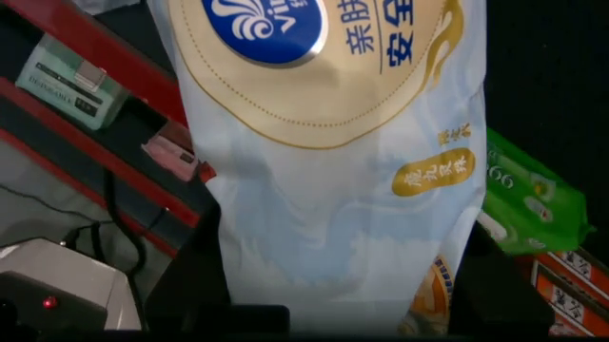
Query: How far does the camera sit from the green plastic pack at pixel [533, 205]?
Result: 9.3 inches
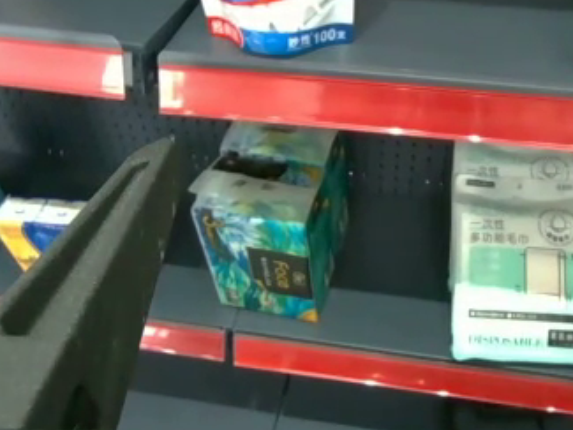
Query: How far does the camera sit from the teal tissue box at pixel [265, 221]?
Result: 24.0 inches
